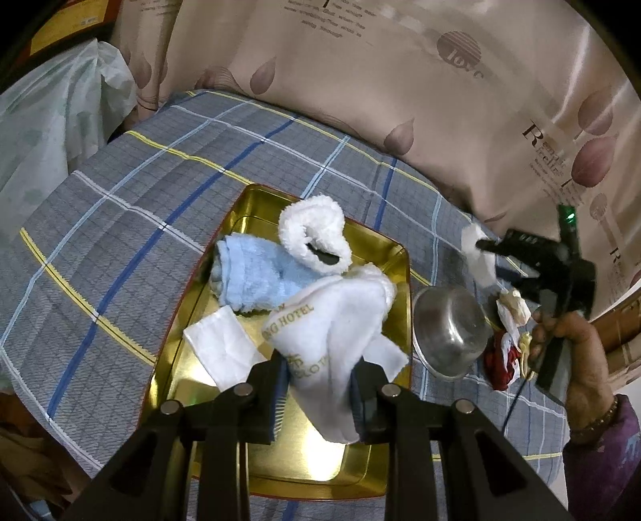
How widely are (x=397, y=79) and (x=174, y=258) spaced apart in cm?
42.8

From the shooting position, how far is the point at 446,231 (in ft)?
1.271

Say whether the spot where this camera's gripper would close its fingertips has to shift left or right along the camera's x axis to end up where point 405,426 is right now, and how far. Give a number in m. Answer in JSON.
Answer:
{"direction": "right", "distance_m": 0.026}

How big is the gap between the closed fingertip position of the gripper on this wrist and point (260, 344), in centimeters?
8.0

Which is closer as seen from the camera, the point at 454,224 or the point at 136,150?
the point at 136,150

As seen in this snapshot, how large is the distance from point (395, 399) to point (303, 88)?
47.6cm

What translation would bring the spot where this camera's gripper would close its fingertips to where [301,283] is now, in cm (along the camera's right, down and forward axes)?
(-1.1, -2.8, 7.3)

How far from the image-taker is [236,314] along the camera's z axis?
0.196m

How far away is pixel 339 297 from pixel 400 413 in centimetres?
5.5

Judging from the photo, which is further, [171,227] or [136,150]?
[136,150]

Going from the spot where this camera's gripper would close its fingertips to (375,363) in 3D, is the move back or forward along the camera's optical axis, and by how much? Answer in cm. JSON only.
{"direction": "back", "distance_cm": 3.5}

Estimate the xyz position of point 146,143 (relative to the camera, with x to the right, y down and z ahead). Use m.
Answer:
(-0.242, -0.190, 0.251)

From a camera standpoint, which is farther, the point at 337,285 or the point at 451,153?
the point at 451,153

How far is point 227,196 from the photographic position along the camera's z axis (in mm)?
254

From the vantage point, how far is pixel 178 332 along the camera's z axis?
0.151 m

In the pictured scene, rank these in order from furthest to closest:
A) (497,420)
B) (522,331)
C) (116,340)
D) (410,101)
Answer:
(522,331), (410,101), (497,420), (116,340)

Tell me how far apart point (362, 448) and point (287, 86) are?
54.0 cm

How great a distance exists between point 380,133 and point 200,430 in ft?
1.585

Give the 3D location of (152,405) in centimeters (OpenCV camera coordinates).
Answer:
(-10.2, 8.1, 11.3)

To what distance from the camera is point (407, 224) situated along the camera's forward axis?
1.145ft

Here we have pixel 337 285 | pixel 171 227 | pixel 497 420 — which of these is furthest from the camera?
pixel 497 420

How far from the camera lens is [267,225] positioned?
246 mm

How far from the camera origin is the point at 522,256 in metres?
0.209

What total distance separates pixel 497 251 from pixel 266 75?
482 mm

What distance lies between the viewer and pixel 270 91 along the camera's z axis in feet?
1.200

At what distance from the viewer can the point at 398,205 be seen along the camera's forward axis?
364 millimetres

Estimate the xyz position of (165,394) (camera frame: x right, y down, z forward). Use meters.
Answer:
(-0.110, 0.087, 0.140)
